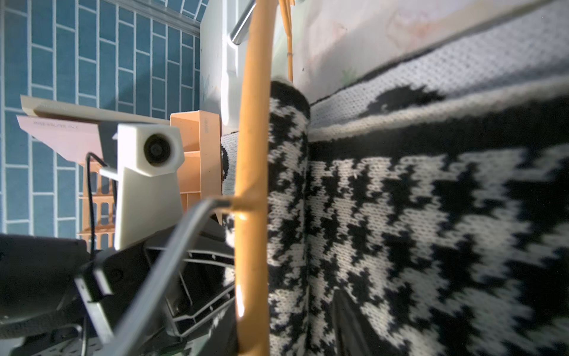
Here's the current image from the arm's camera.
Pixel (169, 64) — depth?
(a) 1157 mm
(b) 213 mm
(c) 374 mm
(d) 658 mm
d
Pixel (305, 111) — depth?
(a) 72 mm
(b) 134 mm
b
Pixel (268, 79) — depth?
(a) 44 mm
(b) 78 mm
b
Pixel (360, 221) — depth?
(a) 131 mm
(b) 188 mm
a
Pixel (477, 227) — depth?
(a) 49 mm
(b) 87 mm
b
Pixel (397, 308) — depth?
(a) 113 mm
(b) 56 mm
a
